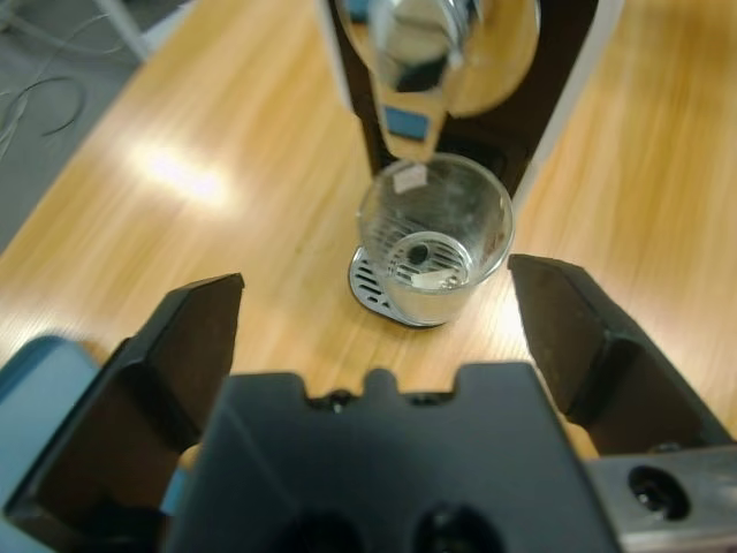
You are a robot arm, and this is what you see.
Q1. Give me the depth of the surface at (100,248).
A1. 30.2 centimeters

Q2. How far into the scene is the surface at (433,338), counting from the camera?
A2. 25.2 centimeters

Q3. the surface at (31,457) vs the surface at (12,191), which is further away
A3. The surface at (12,191)

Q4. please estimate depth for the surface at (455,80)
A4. 10.5 centimeters

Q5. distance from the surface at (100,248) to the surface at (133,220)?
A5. 3.7 centimeters

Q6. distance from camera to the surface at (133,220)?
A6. 30.7 centimeters

